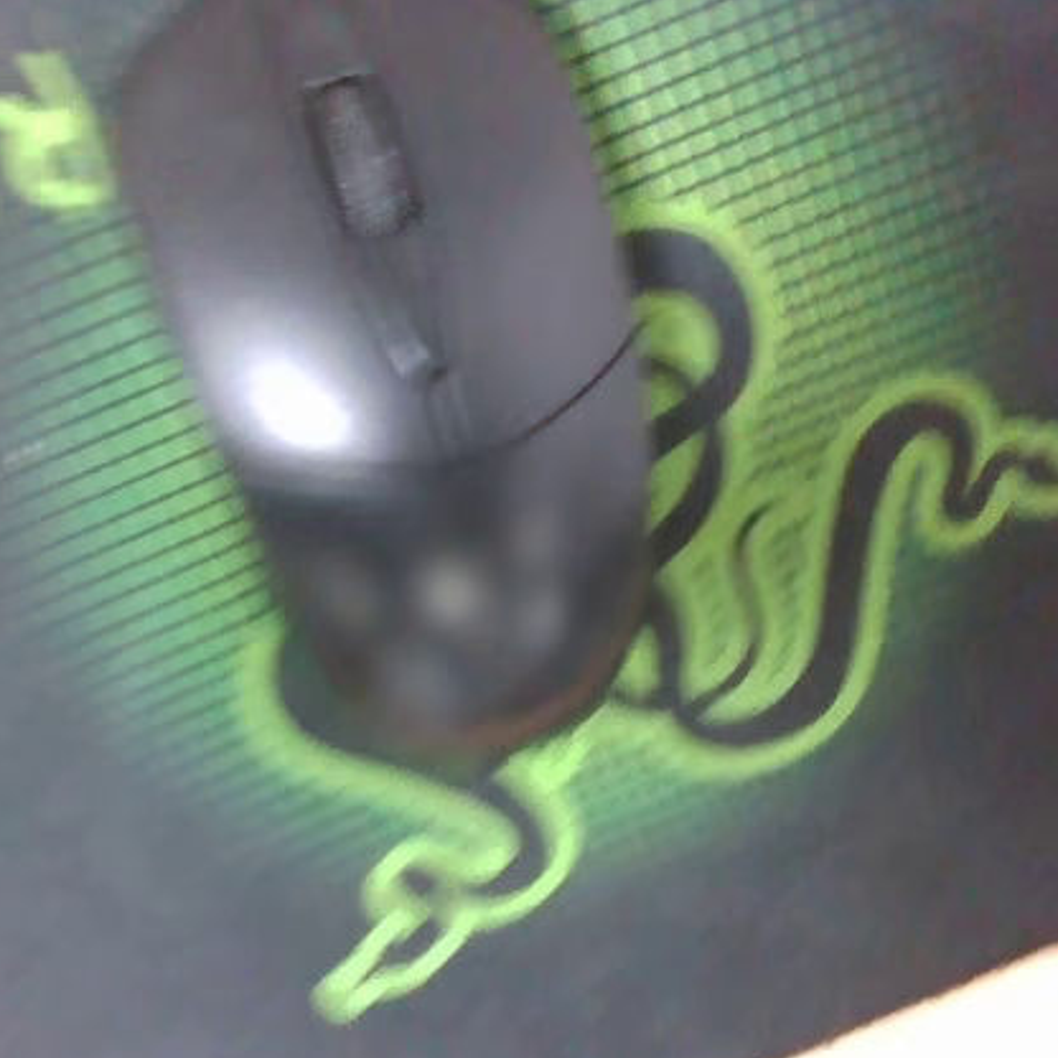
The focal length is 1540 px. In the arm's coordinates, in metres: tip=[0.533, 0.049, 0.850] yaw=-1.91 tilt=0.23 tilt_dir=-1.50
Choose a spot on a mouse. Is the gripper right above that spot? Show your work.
Mouse: at (377, 347)
Going straight down, the gripper lands at: (244, 591)
Gap right in the picture ≈ 0.012 m
Gap up in the picture ≈ 0.040 m
Picture right, in the arm's axes = (cos(yaw), sin(yaw)) = (cos(-1.91), sin(-1.91)) = (-0.333, -0.943)
Picture up, in the arm's axes = (-sin(yaw), cos(yaw)) = (0.943, -0.333)
Move = gap right * picture right + gap up * picture up = 0.012 * (-0.333, -0.943) + 0.040 * (0.943, -0.333) = (0.034, -0.025) m
Target = tip + move = (0.533, 0.049) + (0.034, -0.025) = (0.567, 0.024) m
Distance to move = sqrt(0.034^2 + (-0.025)^2) = 0.042 m
Lined up (within 0.02 m)? 0.042 >= 0.02, so no
